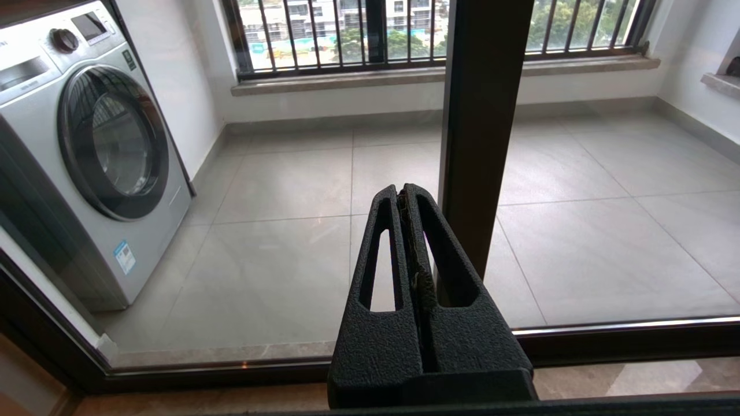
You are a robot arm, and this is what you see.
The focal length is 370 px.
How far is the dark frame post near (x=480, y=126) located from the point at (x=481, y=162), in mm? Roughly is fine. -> ~53 mm
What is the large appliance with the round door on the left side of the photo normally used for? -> It is normally used for washing clothes and other laundry.
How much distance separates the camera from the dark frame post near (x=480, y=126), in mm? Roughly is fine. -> ~455 mm
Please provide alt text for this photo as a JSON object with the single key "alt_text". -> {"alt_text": "A black gripper in front of a dark-framed glass door, with a tiled floor, a front-loading machine and barred windows beyond."}
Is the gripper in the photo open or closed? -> The gripper is closed.
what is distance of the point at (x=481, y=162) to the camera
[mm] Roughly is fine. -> ~488 mm
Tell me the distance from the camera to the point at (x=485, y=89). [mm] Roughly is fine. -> ~426 mm
